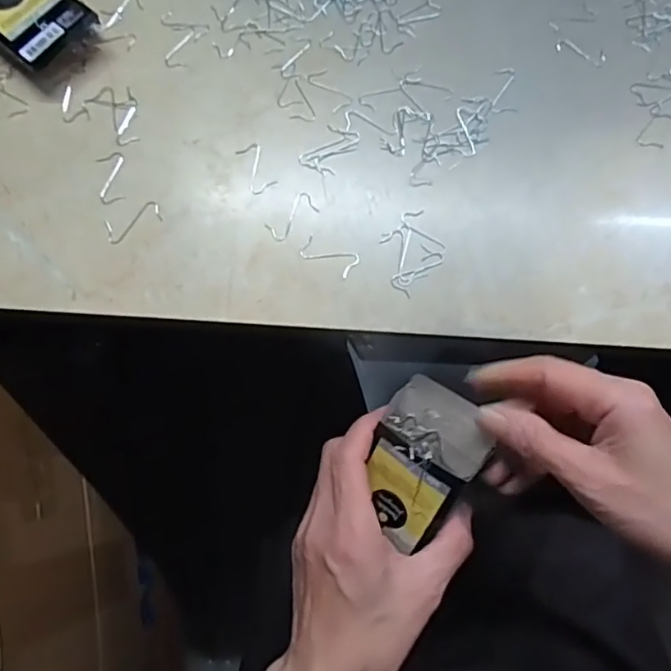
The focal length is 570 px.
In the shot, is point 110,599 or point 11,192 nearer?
point 11,192

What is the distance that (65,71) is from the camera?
0.373 meters

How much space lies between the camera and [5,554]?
0.373 m

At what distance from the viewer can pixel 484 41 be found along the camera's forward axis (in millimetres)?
369

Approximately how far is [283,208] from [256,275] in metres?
0.046

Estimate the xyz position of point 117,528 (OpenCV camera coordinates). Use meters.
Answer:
(-0.201, 0.172, 0.568)

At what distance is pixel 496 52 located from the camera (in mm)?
368

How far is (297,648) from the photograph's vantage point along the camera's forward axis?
31.5 centimetres

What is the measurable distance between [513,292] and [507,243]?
1.21 inches

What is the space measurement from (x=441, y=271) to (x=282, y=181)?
0.381 feet

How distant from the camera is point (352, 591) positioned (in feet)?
0.983

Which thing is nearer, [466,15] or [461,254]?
[461,254]

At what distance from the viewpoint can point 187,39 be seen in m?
0.375

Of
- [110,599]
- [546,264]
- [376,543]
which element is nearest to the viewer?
[376,543]

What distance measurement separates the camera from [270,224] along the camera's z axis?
0.348 meters

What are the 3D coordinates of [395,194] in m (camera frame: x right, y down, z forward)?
(0.039, -0.092, 0.349)

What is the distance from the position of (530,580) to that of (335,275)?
0.300 metres

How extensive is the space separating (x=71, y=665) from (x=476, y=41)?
20.57 inches

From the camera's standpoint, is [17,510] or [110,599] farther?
[110,599]

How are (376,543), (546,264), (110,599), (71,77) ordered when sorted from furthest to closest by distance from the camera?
(110,599), (71,77), (546,264), (376,543)

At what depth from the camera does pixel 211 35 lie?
0.375 meters

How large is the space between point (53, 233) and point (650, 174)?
0.378m

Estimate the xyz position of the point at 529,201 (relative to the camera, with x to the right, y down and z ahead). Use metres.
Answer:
(0.124, -0.087, 0.344)
